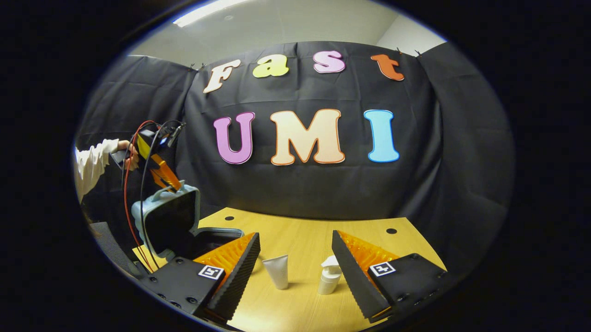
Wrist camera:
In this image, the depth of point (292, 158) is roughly 763 millimetres.
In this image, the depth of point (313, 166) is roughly 745 millimetres.
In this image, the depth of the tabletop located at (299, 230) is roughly 691 millimetres.
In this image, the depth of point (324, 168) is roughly 735 millimetres.
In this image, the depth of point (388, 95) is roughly 625 millimetres.
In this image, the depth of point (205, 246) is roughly 462 millimetres.
